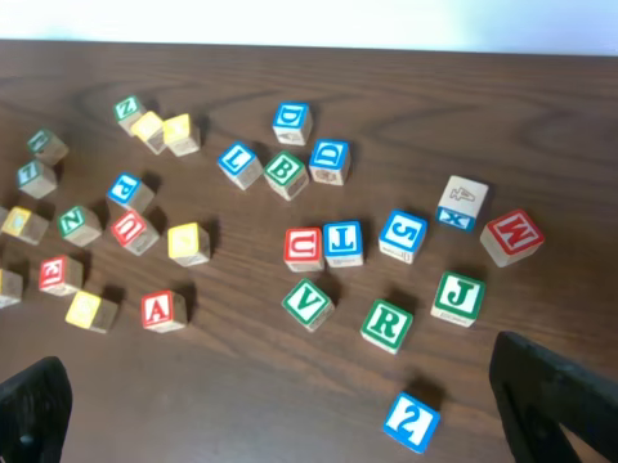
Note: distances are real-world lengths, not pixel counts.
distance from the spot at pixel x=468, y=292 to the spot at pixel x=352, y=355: 10.3 centimetres.
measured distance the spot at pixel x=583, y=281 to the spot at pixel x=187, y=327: 32.9 centimetres.
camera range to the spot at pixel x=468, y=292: 32.1 centimetres.
